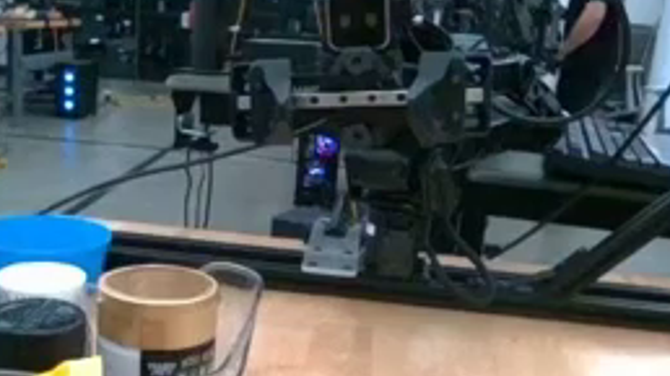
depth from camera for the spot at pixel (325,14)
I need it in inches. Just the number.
24.4
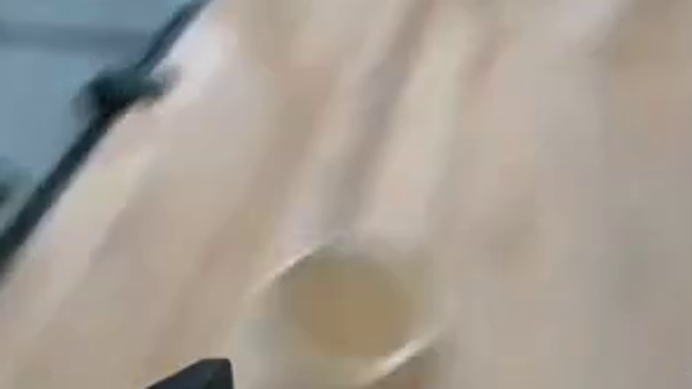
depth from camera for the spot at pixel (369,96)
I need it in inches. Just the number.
19.9
